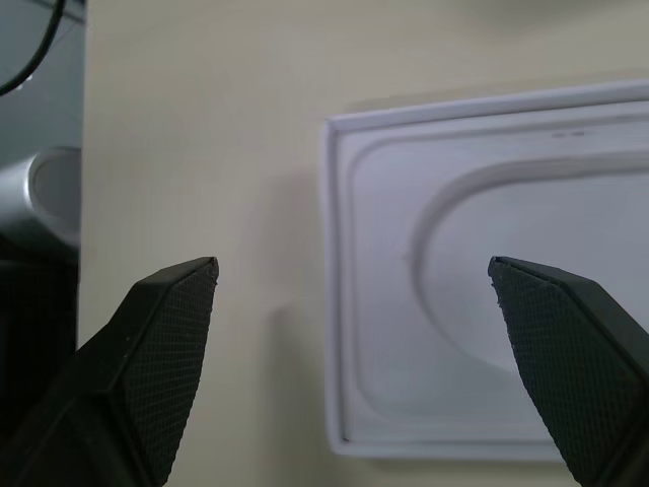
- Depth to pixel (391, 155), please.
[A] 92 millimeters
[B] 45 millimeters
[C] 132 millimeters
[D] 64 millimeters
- [C]
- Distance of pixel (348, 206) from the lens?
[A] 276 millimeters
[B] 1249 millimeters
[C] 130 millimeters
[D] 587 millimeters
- [C]
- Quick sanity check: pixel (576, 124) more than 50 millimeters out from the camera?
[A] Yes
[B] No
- [A]
